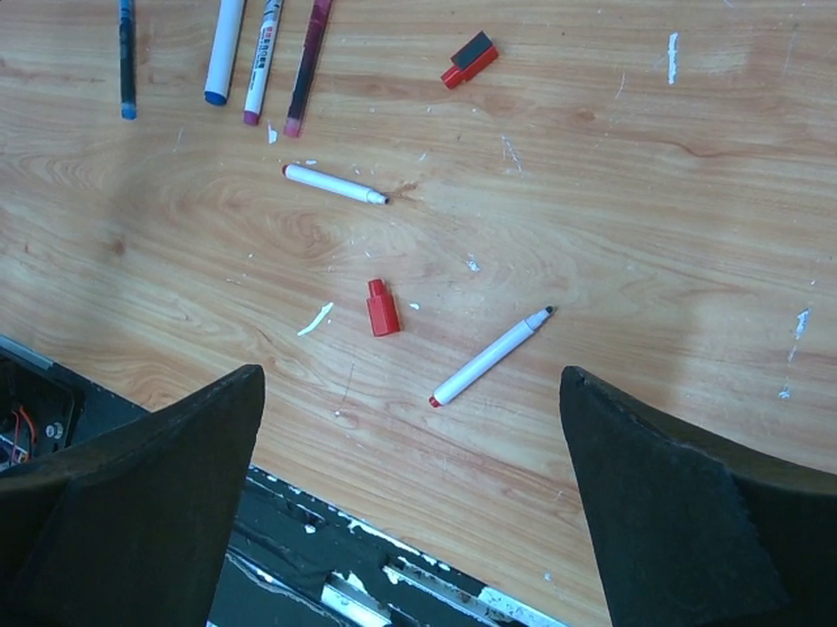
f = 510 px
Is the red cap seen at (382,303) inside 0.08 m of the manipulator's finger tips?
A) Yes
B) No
B) No
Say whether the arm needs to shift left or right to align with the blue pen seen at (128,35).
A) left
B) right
A) left
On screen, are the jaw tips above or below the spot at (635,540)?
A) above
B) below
A) above
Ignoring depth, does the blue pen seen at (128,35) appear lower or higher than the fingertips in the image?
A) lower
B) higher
B) higher
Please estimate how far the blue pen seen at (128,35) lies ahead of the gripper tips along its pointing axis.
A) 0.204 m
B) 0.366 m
B) 0.366 m
